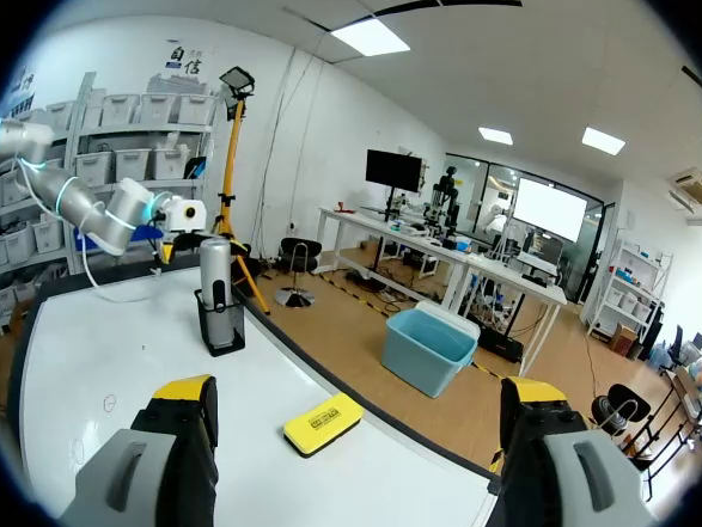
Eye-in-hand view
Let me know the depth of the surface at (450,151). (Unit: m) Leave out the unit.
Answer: 5.346
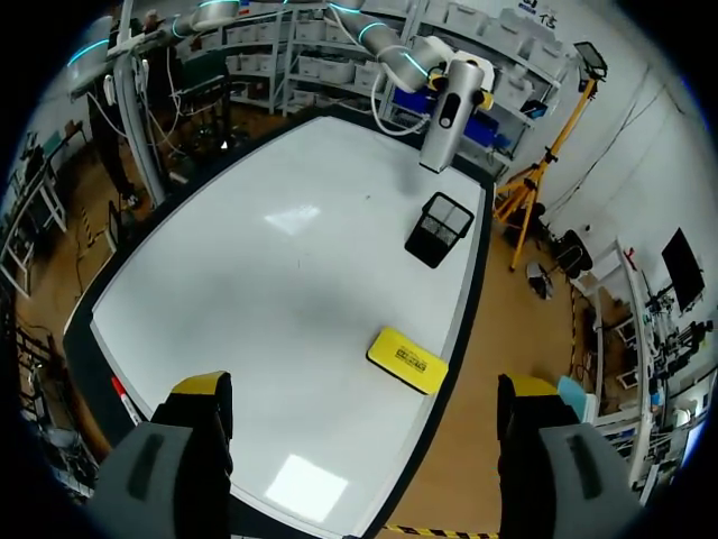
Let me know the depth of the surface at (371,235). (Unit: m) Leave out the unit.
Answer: 0.425
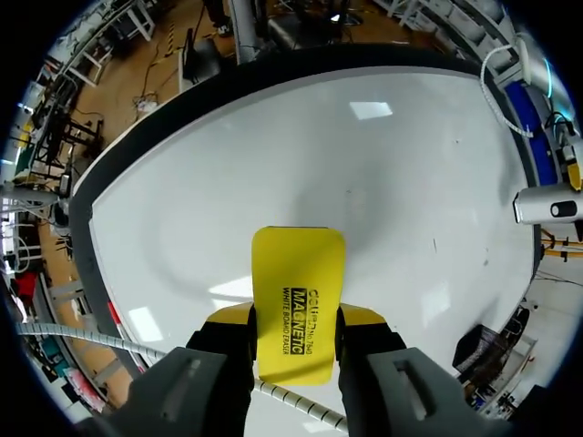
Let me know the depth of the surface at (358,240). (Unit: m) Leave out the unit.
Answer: 0.182
